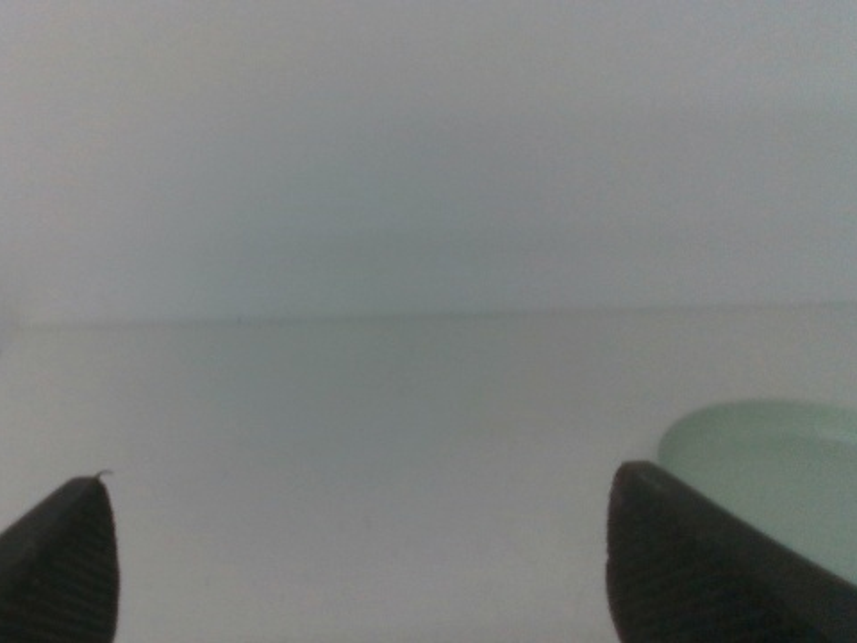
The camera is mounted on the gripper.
The lateral correction needed for the mint bowl at (802, 475) is to the right.
In this image, the depth of the mint bowl at (802, 475) is roughly 46.5 cm.
